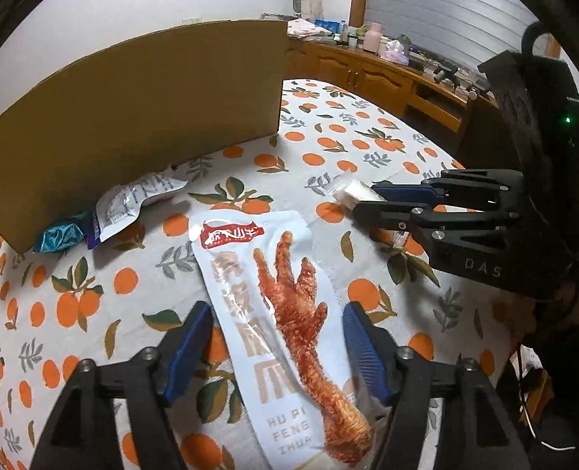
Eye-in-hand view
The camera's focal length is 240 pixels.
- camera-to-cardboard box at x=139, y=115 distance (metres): 0.134
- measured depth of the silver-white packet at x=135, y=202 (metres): 0.139
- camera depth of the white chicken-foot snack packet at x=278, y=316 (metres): 0.116
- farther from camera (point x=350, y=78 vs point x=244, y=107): point x=350, y=78
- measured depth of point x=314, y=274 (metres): 0.137
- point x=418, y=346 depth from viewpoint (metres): 0.113
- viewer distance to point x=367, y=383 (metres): 0.075
